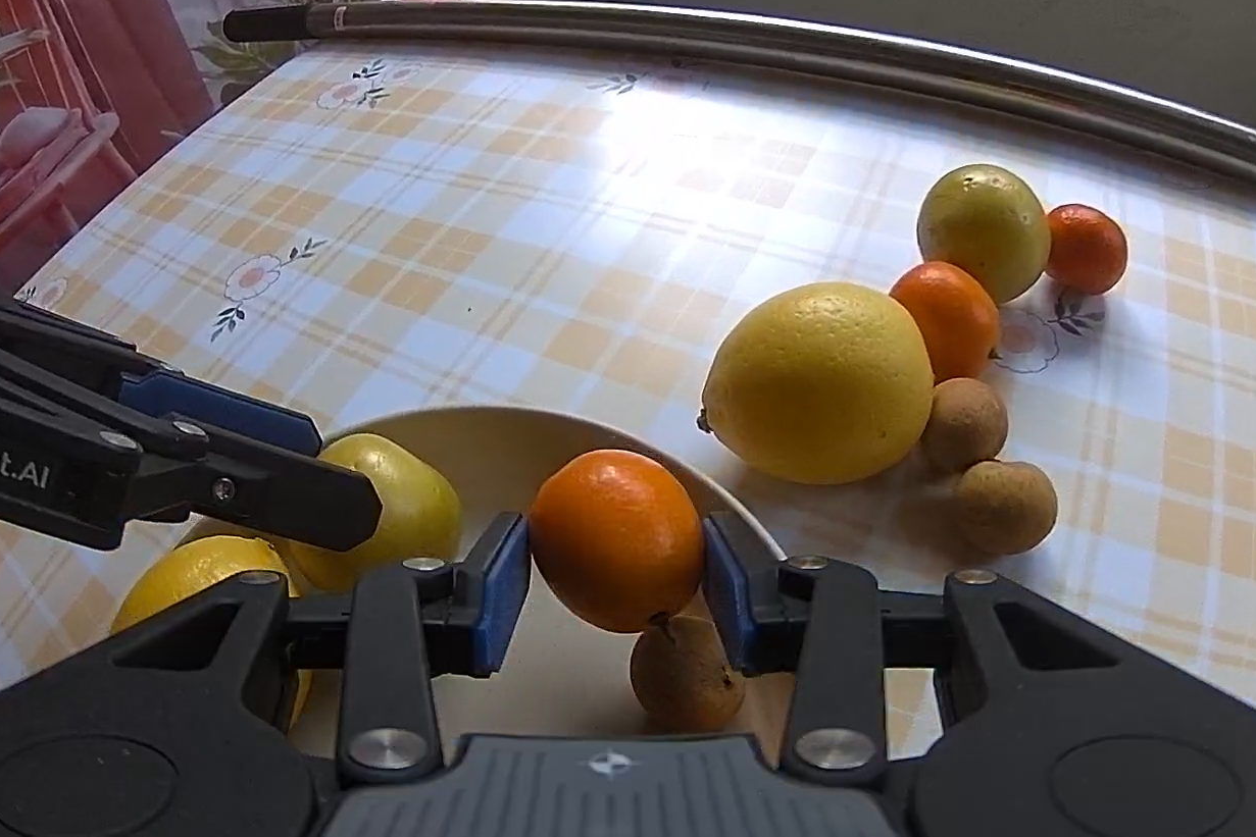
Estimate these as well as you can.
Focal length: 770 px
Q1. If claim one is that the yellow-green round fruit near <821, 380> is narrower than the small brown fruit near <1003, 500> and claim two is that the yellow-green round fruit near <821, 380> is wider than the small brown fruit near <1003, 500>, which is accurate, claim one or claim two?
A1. claim two

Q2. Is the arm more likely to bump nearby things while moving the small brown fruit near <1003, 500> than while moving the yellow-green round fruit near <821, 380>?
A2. no

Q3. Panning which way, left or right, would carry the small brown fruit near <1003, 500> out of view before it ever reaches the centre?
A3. left

